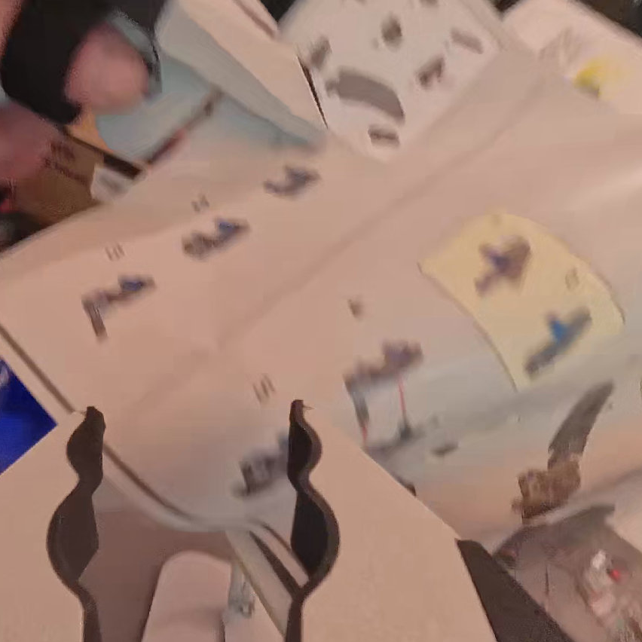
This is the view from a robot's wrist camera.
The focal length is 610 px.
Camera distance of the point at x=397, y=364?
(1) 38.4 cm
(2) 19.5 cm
(2)
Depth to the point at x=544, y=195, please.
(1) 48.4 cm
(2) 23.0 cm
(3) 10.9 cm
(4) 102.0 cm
(2)
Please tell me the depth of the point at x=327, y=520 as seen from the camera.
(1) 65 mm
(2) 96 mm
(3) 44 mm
(2)
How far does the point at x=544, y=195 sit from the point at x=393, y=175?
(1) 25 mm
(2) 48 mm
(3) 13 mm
(2)
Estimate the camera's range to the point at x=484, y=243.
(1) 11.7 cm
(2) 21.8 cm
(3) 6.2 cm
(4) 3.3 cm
(2)
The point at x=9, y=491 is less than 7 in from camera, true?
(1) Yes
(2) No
(1)
